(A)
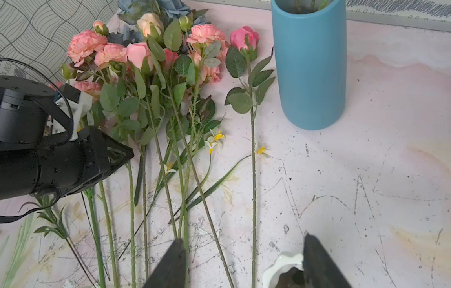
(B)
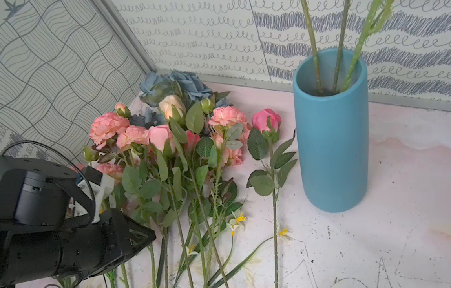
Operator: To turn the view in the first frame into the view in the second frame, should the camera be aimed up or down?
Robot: Up.
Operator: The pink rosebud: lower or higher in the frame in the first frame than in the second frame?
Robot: Higher.
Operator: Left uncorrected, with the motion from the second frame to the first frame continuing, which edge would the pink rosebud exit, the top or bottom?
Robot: Top.
